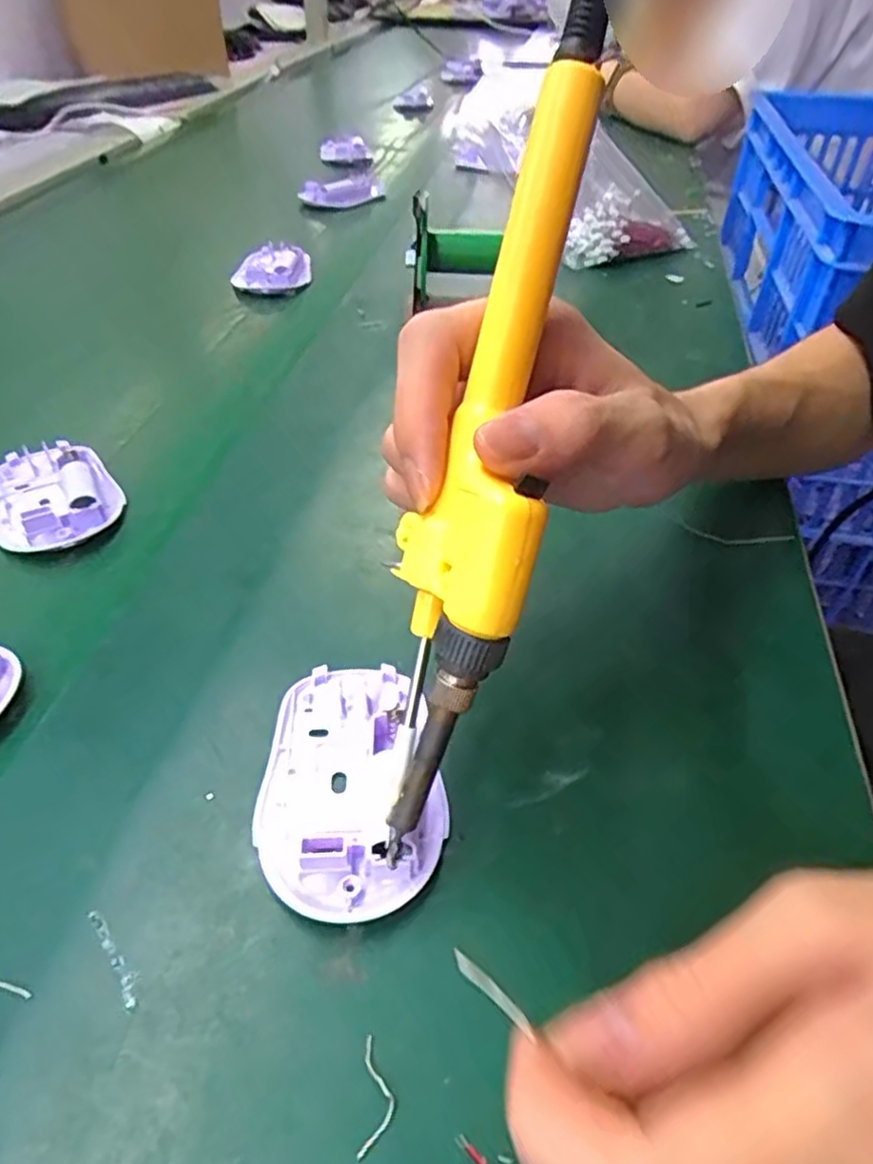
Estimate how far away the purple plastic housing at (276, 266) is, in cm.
60.0
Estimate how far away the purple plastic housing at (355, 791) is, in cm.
24.7
